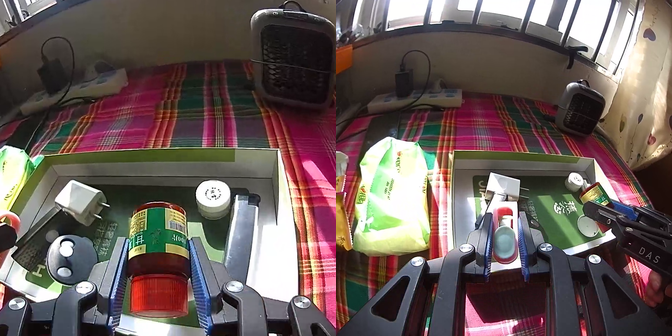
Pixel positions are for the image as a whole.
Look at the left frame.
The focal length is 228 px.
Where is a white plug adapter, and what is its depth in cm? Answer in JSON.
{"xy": [80, 206], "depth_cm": 19.3}
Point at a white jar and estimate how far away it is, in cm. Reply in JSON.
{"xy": [213, 197], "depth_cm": 16.9}
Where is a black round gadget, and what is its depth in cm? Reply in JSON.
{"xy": [70, 258], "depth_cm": 16.2}
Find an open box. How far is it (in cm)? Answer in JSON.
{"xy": [157, 160], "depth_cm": 20.5}
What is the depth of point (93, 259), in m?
0.168
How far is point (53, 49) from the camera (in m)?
0.432
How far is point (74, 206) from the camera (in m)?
0.194
